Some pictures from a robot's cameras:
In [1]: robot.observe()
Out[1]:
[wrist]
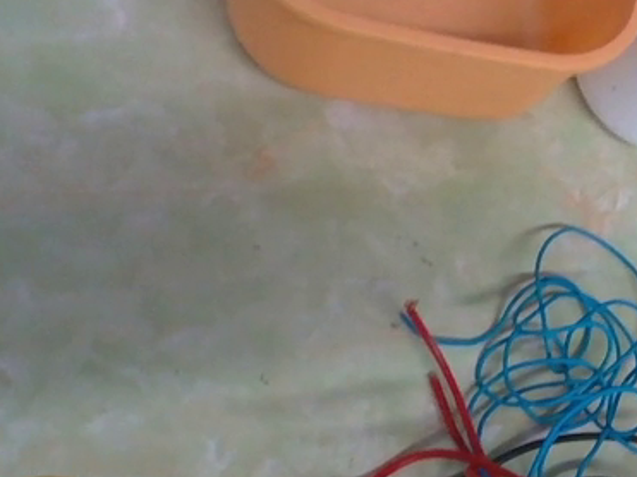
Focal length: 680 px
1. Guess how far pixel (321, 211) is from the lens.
about 26.3 centimeters
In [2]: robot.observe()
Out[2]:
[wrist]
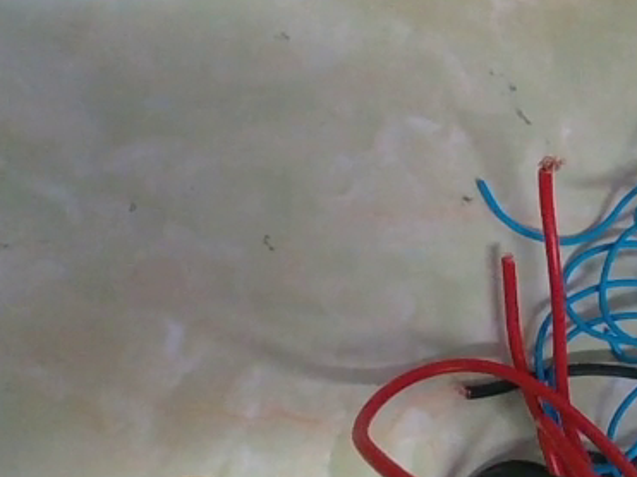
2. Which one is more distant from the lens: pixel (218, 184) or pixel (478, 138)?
pixel (478, 138)
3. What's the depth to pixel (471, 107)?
about 17.4 centimeters
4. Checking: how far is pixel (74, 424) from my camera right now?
about 13.6 centimeters
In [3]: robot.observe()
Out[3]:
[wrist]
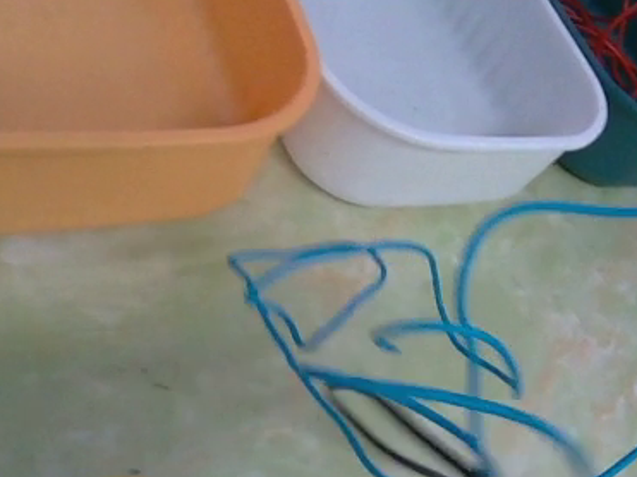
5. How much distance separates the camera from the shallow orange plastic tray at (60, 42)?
about 30.6 centimeters
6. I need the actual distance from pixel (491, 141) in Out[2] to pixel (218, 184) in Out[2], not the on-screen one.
about 7.3 centimeters
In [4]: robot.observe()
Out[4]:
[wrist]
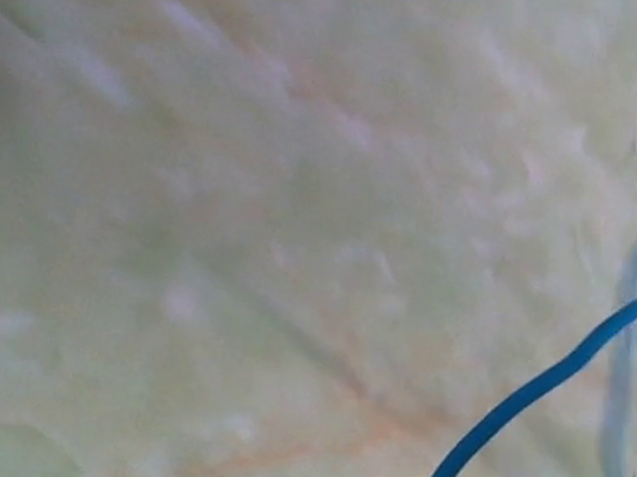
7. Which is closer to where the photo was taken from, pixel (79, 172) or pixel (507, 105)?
pixel (79, 172)
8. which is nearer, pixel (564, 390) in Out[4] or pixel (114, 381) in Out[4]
pixel (114, 381) in Out[4]
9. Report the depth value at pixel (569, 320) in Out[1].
about 27.3 centimeters
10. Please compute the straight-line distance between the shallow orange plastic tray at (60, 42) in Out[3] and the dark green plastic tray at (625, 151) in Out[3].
about 28.6 centimeters
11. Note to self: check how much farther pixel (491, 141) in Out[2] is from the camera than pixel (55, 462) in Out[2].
about 4.0 centimeters
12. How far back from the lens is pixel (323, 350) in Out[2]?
about 15.4 centimeters
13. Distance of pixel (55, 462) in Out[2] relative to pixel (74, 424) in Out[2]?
about 0.8 centimeters
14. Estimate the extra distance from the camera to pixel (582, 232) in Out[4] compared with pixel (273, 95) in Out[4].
about 3.8 centimeters
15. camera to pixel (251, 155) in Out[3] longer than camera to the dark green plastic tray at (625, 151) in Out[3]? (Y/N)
N
